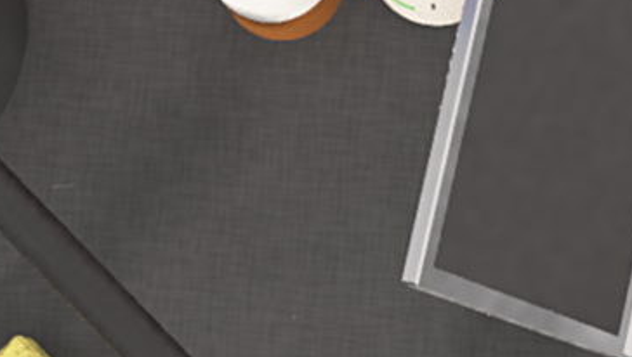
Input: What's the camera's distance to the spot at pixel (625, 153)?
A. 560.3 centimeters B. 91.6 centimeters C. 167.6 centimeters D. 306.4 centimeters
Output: B
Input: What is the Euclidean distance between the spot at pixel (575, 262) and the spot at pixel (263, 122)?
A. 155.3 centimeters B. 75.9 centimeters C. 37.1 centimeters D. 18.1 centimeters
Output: D
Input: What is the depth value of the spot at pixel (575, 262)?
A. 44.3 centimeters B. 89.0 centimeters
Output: B
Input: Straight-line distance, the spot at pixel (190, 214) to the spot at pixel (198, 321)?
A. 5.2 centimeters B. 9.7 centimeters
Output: A
